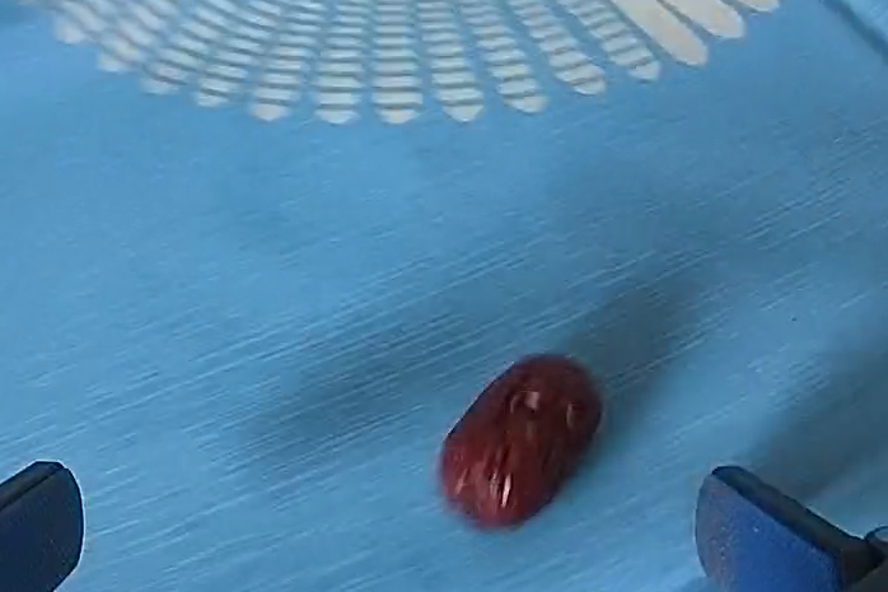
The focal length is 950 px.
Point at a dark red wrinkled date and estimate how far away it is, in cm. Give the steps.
Location: (518, 442)
Endpoints: (473, 403), (568, 476)
Size in the image = sqrt((568 - 473)^2 + (476 - 403)^2) = 120 px
Real size: about 2.0 cm
Distance from the camera = focal length * real size / size in the image = 950 * 2.0 / 120 = 15.8 cm
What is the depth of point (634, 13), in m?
0.228
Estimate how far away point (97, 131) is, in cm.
22.6
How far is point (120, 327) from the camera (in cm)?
19.1
